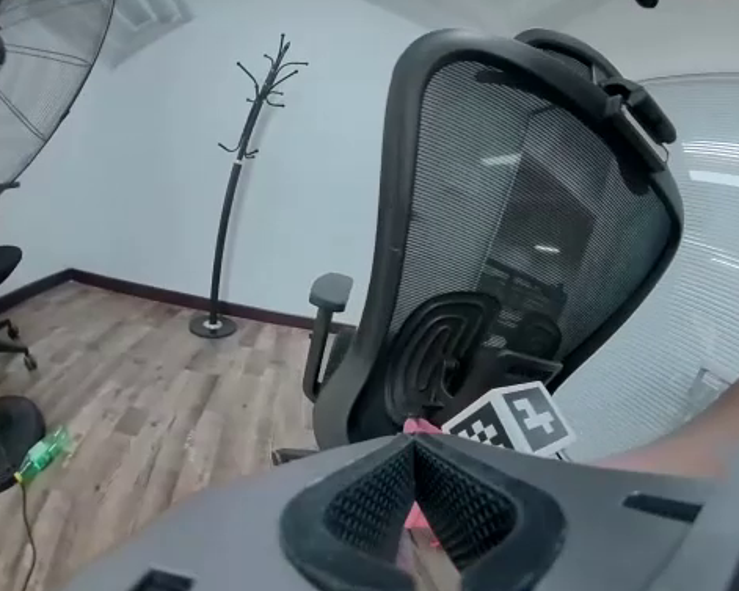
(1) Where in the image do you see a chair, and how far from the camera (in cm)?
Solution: (531, 206), 23cm
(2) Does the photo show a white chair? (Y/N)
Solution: N
